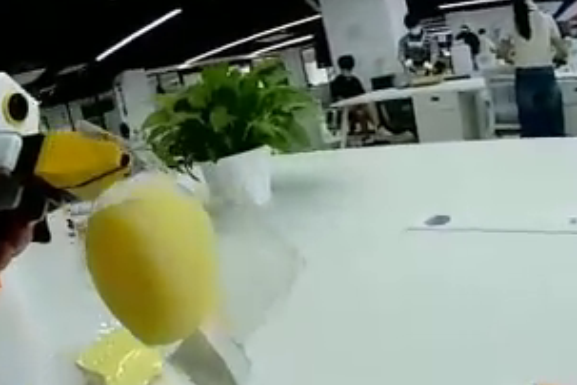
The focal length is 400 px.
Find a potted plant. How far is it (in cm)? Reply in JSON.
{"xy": [221, 126], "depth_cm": 75.6}
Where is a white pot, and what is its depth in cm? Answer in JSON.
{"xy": [238, 180], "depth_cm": 83.9}
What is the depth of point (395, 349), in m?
0.347
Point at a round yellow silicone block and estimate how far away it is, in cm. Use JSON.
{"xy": [151, 244], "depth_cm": 17.3}
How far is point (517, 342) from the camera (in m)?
0.304
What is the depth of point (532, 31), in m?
2.090
